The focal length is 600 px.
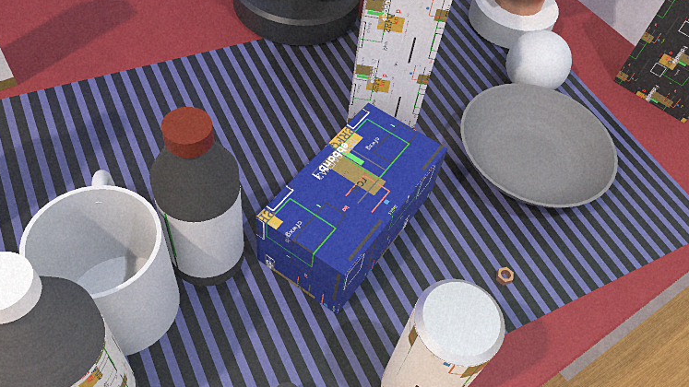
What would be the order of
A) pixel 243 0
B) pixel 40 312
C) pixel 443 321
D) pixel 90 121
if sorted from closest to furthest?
1. pixel 40 312
2. pixel 443 321
3. pixel 90 121
4. pixel 243 0

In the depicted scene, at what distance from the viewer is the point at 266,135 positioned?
1.883 feet

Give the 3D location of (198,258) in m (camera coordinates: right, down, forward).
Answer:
(-0.106, 0.047, 0.442)

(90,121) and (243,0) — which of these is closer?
(90,121)

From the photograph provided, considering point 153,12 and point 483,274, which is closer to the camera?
point 483,274

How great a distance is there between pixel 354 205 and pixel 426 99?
0.701 ft

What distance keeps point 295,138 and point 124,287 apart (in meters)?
0.250

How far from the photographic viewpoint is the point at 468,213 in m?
0.546

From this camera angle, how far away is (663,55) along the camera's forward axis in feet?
2.025

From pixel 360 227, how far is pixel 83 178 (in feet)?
0.830

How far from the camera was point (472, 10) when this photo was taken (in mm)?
691

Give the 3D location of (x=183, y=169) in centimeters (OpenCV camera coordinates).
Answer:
(-10.0, -1.5, 37.5)

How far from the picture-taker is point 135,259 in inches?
18.97

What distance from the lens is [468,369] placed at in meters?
0.332

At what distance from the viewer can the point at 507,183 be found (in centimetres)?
56.5

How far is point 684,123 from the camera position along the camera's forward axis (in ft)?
2.120
